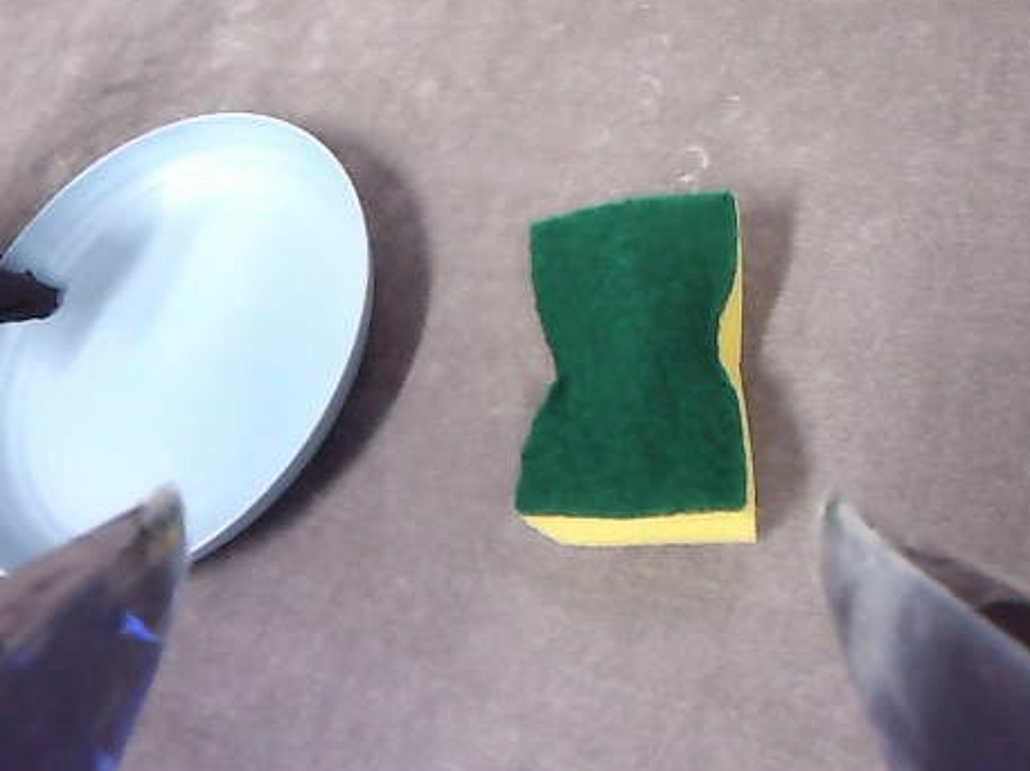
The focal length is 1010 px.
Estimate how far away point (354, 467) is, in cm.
35.5
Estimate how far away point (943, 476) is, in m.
0.276
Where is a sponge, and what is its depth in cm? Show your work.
Position in the image: (638, 449)
Edges: (627, 201), (636, 542)
Size in pixels = √((636 - 627)² + (542 - 201)²) = 341 px
Actual size ≈ 10.2 cm
Depth = focal length · actual size / size in pixels = 1010 · 10.2 / 341 = 30.2 cm
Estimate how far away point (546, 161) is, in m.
0.379
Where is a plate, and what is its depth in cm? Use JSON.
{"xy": [194, 359], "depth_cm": 40.3}
